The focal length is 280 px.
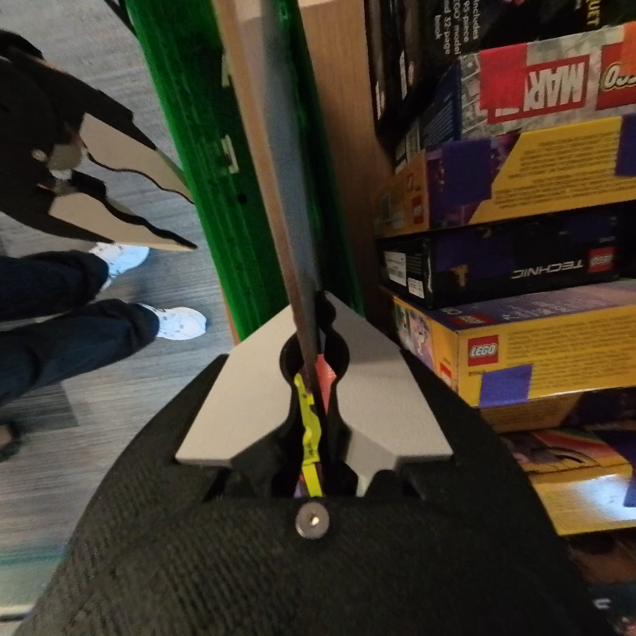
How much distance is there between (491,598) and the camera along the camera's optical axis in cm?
4.1

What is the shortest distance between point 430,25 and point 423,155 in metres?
0.09

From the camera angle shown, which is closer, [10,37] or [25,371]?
[10,37]

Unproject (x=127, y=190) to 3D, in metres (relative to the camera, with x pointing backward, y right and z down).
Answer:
(-0.924, -0.617, -0.410)

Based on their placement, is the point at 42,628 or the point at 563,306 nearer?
the point at 42,628

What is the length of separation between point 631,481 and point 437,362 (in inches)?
4.98

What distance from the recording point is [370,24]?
10.18 inches

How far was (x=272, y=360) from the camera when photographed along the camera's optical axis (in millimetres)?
92

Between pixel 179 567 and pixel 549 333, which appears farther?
pixel 549 333

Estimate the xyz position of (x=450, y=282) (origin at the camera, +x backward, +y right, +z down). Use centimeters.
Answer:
(-18.4, 8.5, -2.2)

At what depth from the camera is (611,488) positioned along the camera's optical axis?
6.40 inches

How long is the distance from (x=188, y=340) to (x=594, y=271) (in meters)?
1.09

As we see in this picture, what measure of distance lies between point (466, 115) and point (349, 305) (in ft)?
0.47

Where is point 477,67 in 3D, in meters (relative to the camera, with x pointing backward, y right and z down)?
(-0.159, 0.088, -0.138)

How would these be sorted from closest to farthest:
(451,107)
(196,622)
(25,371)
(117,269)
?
1. (196,622)
2. (451,107)
3. (25,371)
4. (117,269)

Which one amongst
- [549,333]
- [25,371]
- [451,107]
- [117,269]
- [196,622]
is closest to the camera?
[196,622]

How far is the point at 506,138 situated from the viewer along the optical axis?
15.2 centimetres

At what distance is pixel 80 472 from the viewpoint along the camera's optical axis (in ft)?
3.85

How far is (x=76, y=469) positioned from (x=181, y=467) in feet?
5.25

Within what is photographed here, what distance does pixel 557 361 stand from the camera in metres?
0.15

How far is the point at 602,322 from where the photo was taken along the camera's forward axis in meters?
0.14

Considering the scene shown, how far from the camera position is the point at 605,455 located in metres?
0.17

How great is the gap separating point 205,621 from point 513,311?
0.592ft
